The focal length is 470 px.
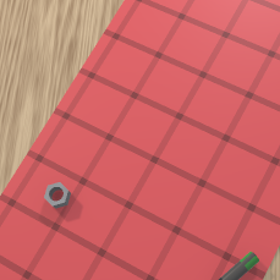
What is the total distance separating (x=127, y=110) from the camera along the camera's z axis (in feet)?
1.448

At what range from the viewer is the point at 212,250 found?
1.269 ft

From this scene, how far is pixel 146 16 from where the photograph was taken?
0.477m

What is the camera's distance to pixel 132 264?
0.388m

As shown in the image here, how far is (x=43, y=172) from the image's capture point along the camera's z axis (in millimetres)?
426
